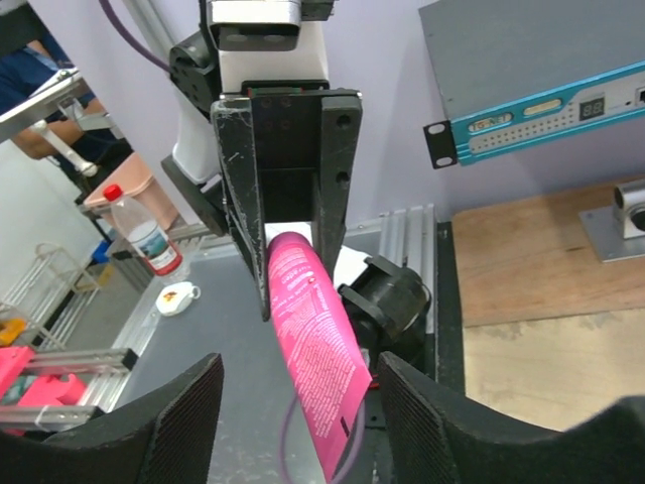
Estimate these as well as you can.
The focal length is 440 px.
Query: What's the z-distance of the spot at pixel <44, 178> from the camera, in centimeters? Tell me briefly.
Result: Approximately 261.0 centimetres.
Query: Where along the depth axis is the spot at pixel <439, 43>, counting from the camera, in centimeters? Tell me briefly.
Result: It's roughly 44.4 centimetres from the lens.
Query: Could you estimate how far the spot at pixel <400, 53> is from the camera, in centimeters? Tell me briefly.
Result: It's roughly 61.0 centimetres from the lens.
